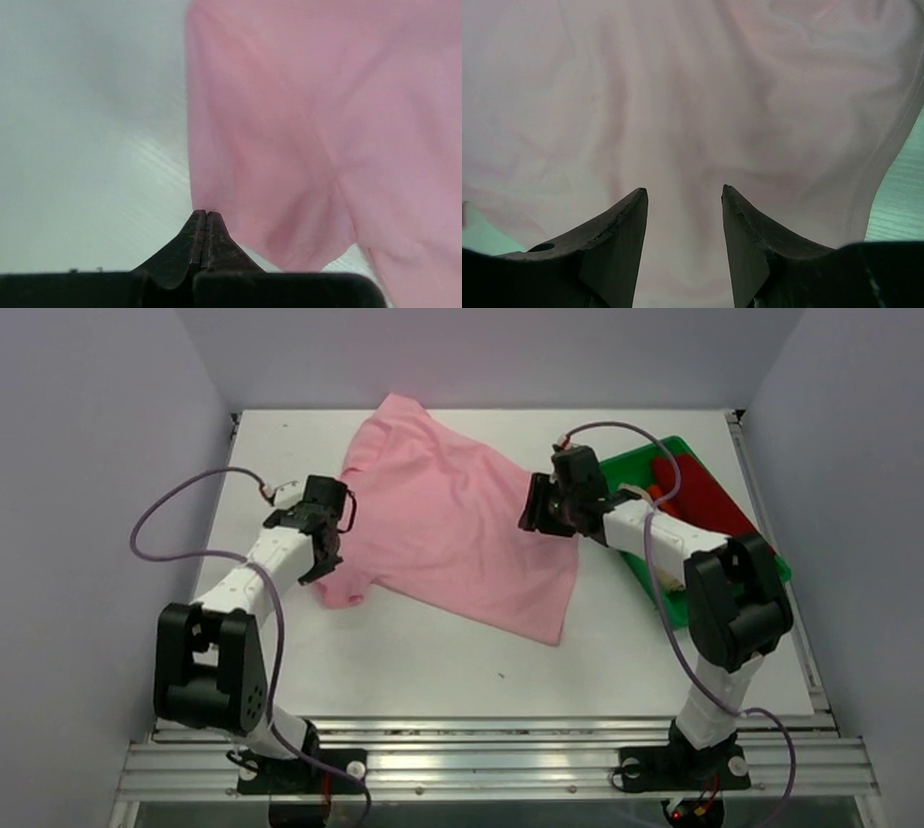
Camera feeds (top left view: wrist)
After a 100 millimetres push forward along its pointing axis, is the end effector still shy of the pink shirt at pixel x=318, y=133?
no
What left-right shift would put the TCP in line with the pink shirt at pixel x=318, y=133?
right 69 millimetres
